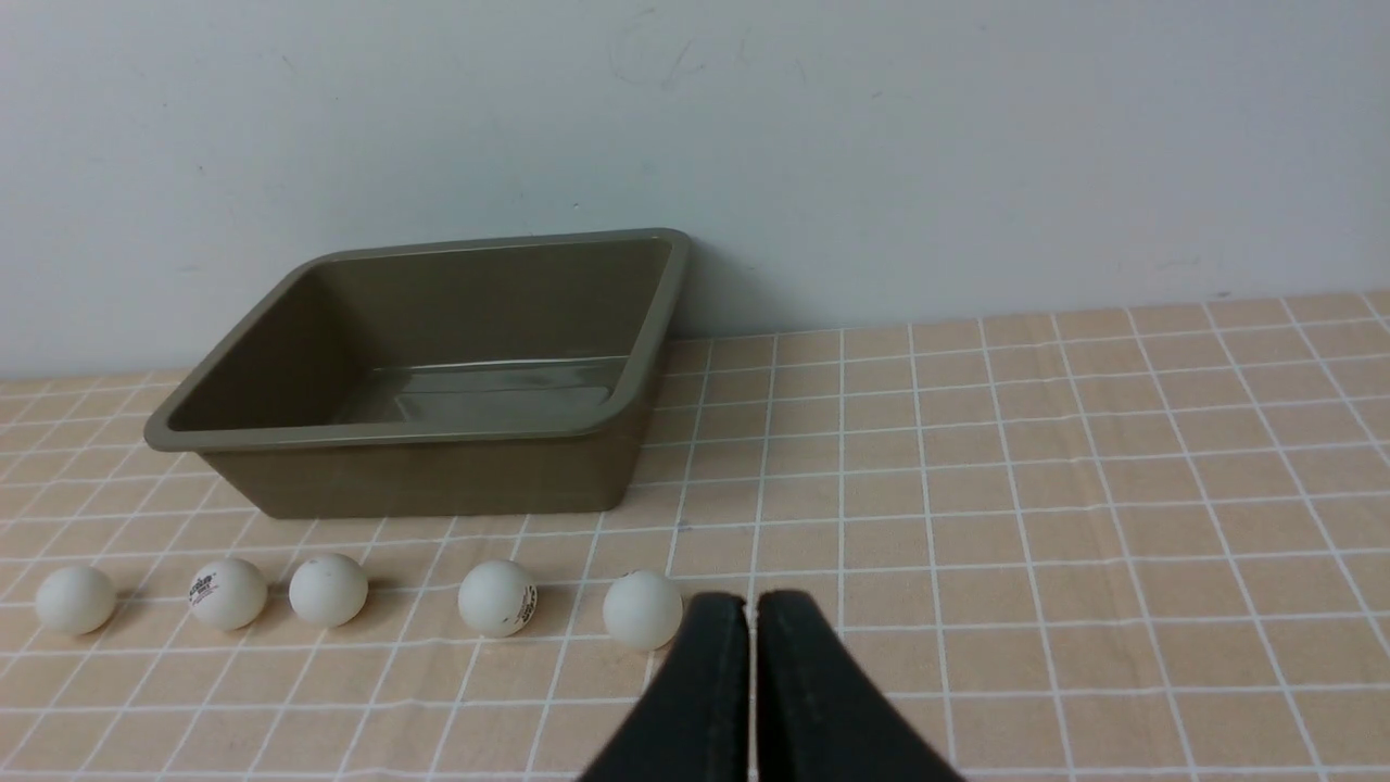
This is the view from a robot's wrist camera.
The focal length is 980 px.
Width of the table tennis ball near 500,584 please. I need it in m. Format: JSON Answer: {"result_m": 0.039}
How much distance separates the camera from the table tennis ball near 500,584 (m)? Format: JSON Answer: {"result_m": 0.505}
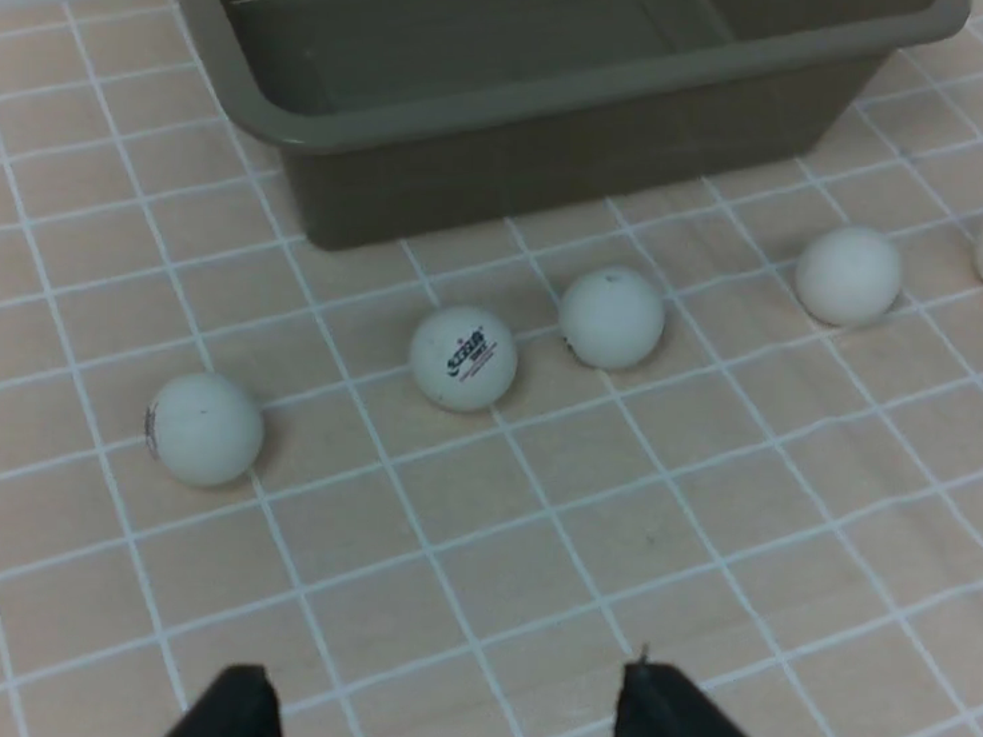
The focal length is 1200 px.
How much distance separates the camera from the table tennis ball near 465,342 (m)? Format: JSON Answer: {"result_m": 0.429}
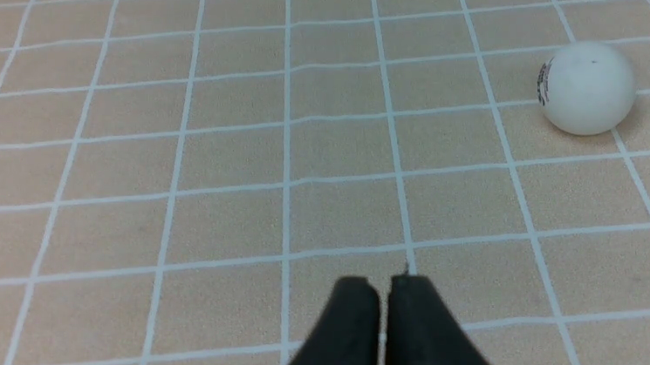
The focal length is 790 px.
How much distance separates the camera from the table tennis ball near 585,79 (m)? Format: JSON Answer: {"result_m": 0.320}
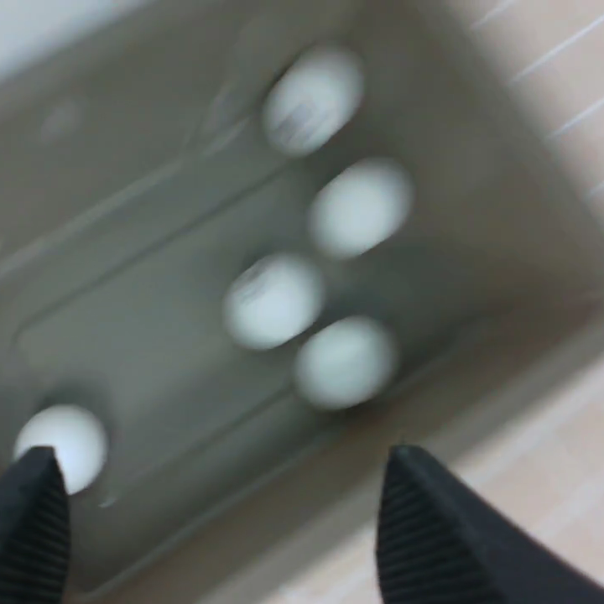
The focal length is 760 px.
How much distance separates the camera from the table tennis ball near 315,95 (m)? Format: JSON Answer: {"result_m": 0.386}
